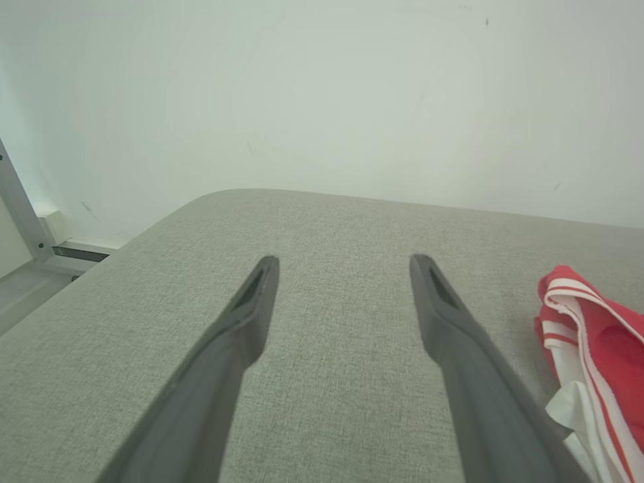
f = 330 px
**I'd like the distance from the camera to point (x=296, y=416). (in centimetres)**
19.8 centimetres

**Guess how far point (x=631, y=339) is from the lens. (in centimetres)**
18.4 centimetres

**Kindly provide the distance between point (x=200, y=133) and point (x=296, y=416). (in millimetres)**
651 millimetres

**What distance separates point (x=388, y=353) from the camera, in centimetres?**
23.2 centimetres

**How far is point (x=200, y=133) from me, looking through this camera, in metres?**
0.704 metres

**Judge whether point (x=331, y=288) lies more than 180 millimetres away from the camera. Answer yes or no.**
yes

